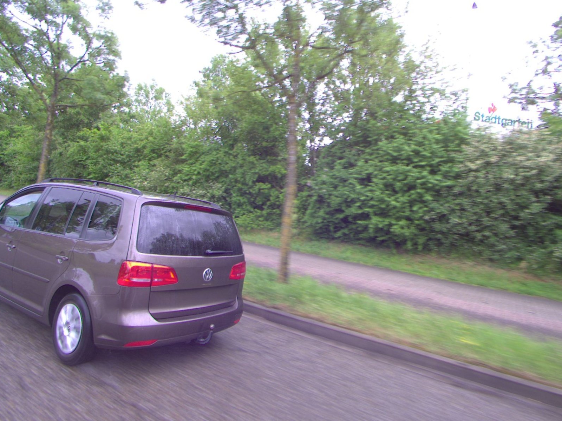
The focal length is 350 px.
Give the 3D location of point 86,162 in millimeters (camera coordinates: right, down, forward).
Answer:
(-12610, -2998, 23413)

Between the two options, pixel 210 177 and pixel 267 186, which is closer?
pixel 210 177

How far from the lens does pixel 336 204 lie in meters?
13.1

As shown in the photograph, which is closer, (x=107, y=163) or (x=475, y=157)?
(x=475, y=157)

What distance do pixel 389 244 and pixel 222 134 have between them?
1077 centimetres

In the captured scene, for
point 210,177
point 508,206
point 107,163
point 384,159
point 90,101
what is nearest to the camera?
point 508,206

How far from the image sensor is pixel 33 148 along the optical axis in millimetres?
28741

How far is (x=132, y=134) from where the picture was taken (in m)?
23.1

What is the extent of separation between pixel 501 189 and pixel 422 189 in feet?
7.80

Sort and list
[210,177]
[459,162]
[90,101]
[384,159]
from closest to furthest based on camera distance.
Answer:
[459,162], [384,159], [90,101], [210,177]

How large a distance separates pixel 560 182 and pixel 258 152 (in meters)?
11.8

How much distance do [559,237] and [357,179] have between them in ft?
21.2

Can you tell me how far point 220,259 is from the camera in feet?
13.9

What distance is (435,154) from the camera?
1149 cm

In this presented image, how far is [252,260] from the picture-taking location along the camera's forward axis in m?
3.28

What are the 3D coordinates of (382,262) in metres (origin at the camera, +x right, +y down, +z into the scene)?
(3.40, 1.69, 11.38)

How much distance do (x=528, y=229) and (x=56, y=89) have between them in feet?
52.1

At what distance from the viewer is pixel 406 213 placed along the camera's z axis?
1154cm

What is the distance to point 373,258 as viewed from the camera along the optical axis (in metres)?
12.0

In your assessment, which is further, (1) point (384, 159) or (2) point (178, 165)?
(2) point (178, 165)

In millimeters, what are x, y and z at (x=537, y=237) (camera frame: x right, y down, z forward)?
(8066, 826, 10463)

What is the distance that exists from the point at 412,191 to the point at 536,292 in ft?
14.7

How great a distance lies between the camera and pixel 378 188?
486 inches
